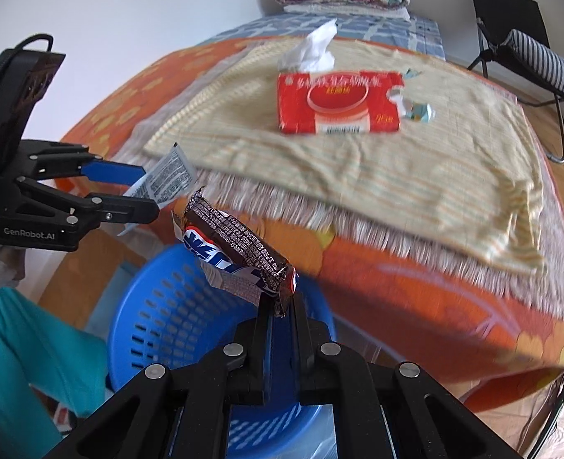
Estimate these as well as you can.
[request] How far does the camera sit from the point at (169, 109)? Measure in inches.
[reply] I'd say 15.0 in.
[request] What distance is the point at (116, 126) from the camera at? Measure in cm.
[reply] The camera is 43.3 cm from the point at (116, 126).
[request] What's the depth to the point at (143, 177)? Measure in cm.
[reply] It's roughly 19.5 cm from the lens.
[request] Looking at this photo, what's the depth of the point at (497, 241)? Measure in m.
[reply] It's roughly 0.171 m from the lens.
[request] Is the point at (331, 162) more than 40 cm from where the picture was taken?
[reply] no
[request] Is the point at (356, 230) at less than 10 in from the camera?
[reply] yes
